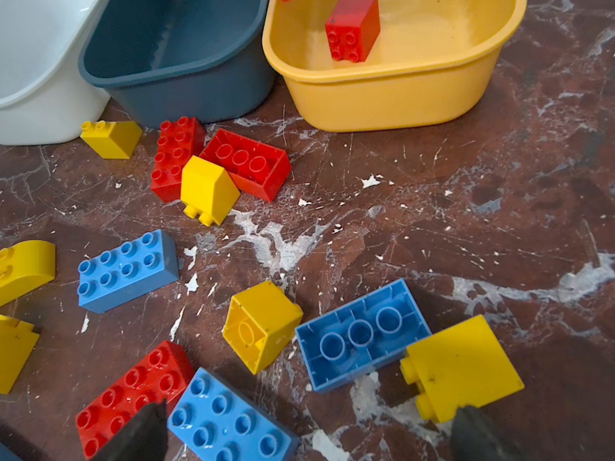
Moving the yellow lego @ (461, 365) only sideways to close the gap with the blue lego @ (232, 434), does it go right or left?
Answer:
Left
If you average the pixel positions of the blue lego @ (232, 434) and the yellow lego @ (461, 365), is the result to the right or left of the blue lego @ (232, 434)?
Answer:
Right
